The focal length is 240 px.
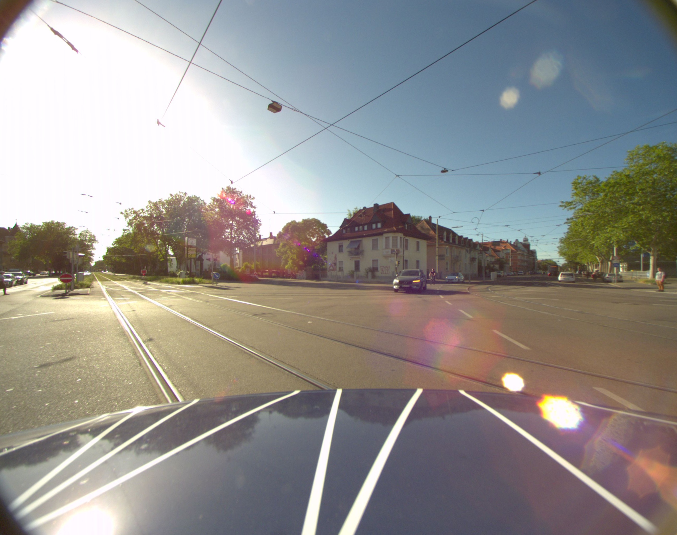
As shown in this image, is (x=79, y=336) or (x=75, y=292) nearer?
(x=79, y=336)

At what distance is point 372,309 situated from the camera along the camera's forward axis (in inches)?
398

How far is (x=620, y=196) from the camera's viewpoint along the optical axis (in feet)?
93.6

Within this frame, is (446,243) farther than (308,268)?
Yes

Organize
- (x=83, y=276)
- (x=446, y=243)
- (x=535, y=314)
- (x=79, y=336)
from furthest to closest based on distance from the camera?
1. (x=446, y=243)
2. (x=83, y=276)
3. (x=535, y=314)
4. (x=79, y=336)

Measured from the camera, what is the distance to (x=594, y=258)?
58.5 metres

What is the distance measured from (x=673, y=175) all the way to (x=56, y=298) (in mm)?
59495

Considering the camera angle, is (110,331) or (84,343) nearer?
(84,343)

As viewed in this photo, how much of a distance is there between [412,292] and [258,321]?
13.3 m

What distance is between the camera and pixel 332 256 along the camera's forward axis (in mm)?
44543

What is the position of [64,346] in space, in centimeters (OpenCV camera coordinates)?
(-615, 170, 530)

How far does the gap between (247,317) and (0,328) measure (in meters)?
6.89

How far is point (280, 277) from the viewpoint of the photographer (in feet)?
180

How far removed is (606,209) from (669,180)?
5901mm

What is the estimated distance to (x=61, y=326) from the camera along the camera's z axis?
7.15 metres

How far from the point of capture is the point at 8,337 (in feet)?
19.7

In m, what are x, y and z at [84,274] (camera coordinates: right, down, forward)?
(-27.73, 0.43, 25.78)

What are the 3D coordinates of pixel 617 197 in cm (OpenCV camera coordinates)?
(3348, -870, 2871)

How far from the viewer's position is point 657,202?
86.7ft

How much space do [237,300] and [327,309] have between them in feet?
20.6

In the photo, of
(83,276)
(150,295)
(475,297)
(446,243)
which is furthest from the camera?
(446,243)

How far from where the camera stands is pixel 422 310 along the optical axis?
9679 mm

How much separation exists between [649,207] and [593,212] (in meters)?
6.38
